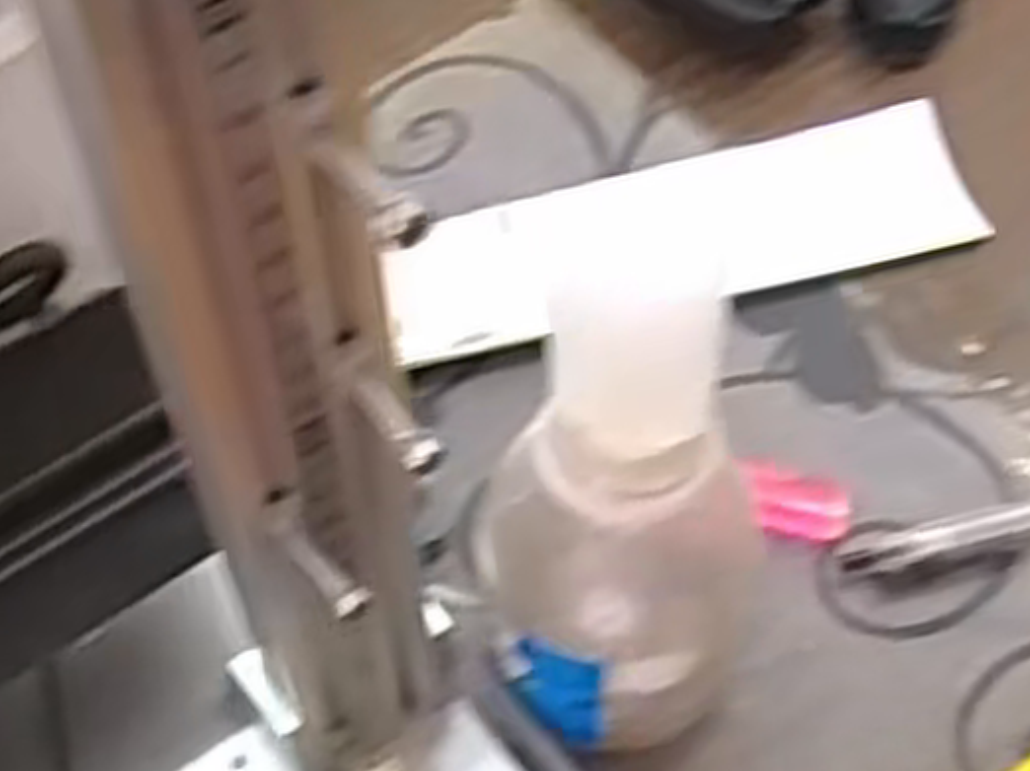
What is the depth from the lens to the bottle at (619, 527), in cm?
38.2
